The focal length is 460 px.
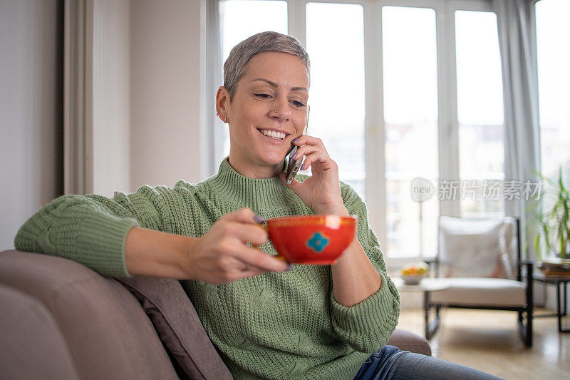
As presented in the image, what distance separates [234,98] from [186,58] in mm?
2781

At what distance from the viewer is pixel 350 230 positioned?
73 cm

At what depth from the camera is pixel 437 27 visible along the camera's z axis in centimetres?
512

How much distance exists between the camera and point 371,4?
16.7 ft

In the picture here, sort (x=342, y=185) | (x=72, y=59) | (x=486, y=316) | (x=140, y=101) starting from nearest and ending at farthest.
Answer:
(x=342, y=185)
(x=72, y=59)
(x=140, y=101)
(x=486, y=316)

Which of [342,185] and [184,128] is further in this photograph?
[184,128]

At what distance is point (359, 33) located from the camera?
16.7 ft

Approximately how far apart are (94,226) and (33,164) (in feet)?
3.76

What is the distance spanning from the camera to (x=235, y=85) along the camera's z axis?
4.37ft

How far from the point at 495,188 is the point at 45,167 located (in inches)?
179

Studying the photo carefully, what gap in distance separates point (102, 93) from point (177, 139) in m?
1.15

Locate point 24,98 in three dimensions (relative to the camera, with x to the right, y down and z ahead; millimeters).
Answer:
(-931, -329, 1653)

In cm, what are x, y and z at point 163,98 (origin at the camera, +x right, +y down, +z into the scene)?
(-102, -77, 388)

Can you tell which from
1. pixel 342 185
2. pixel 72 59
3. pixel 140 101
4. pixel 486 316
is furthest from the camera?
pixel 486 316

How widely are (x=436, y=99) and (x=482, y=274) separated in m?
2.00

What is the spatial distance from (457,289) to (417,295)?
4.18ft

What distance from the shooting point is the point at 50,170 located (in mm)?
2014

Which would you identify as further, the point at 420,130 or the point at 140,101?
the point at 420,130

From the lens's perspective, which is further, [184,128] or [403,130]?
[403,130]

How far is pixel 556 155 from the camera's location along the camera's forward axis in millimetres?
4836

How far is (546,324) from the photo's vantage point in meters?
4.28

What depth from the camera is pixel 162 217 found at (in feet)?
3.90

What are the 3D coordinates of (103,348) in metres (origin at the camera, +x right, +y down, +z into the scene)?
(-0.29, 0.25, 0.73)
